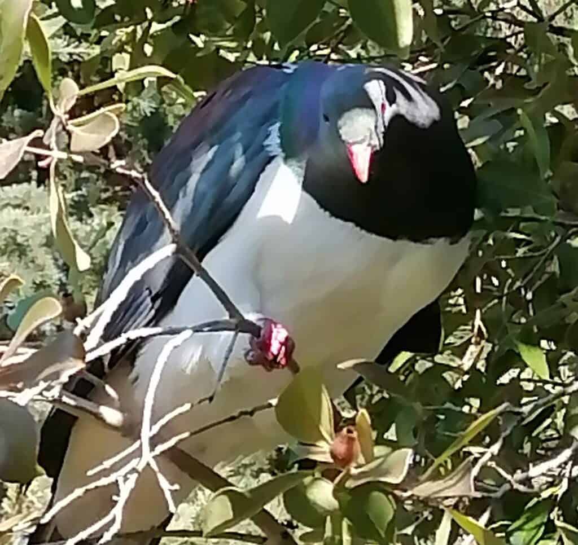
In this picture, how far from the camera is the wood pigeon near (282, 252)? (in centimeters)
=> ~115.1 centimeters
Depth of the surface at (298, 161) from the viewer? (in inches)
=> ~46.0 inches
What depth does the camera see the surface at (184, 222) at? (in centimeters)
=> ~122.8 centimeters
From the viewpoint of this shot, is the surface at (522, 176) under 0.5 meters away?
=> no
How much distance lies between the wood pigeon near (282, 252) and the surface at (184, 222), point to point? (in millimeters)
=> ~98 millimeters
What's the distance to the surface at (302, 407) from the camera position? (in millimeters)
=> ~872 millimeters
